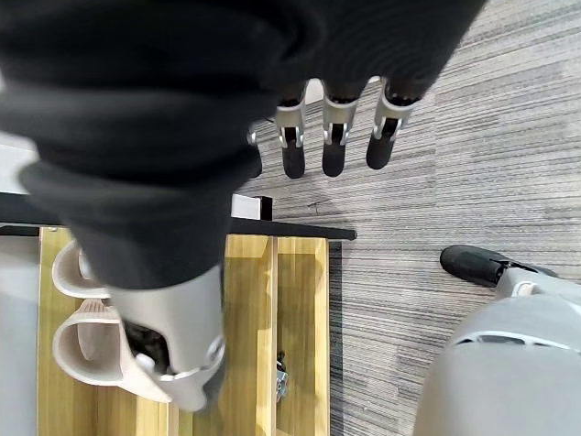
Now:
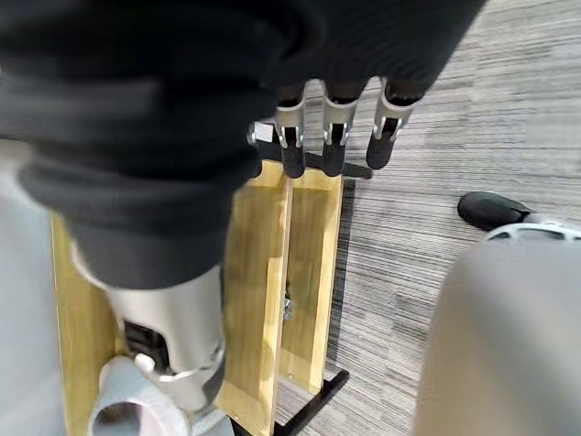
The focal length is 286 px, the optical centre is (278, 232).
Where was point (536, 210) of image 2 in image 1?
[514, 258]
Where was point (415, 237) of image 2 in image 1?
[406, 293]
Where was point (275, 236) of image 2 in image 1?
[263, 307]
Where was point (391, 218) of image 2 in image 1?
[380, 276]
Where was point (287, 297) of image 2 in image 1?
[281, 369]
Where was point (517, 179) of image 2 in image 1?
[490, 230]
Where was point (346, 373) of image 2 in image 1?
out of view
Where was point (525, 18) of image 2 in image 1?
[470, 93]
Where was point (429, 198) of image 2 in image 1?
[412, 254]
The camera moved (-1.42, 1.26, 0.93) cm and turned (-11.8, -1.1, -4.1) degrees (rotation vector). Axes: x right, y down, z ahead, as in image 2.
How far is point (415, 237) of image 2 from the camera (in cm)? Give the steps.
In image 1: (406, 293)
Lens distortion: small
Corrected for the turn = (406, 293) rotated by (11.8, 1.1, 4.1) degrees = (407, 242)
Shift in x = 407 − 415 = -8 px, too small to triangulate
Depth ≈ 58.5 cm
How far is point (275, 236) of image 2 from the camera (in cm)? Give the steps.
In image 1: (263, 307)
Lens distortion: small
Corrected for the turn = (263, 307) rotated by (11.8, 1.1, 4.1) degrees = (266, 245)
Shift in x = 266 − 275 = -9 px, too small to triangulate
Depth ≈ 46.5 cm
